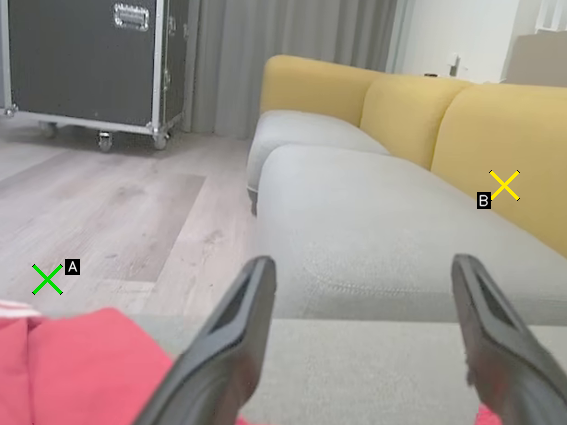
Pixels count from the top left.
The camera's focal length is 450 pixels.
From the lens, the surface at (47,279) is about 1.22 m away.
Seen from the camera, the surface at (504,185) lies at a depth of 1.12 m.
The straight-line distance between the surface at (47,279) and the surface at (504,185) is 1.19 m.
